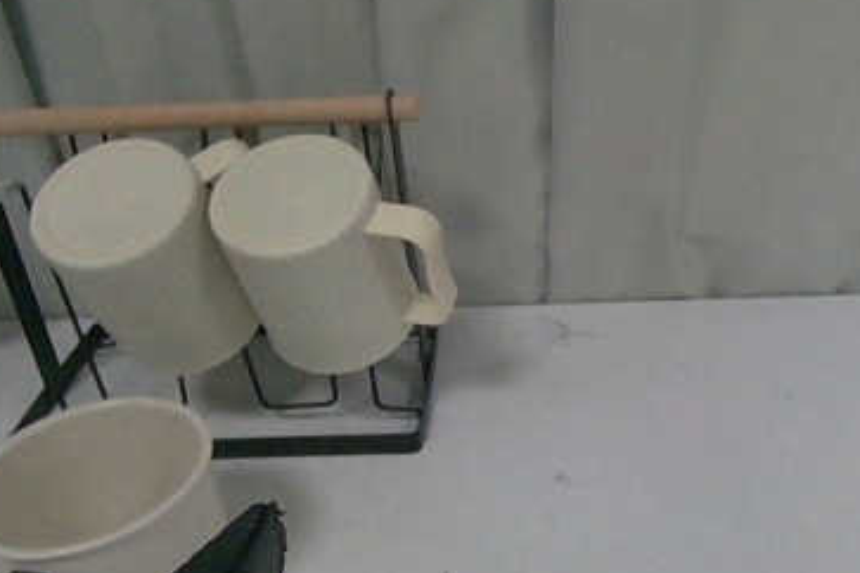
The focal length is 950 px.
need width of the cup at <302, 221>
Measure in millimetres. Around 84 millimetres, I'd say.
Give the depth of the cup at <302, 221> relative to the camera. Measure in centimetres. 41.6 centimetres or so.
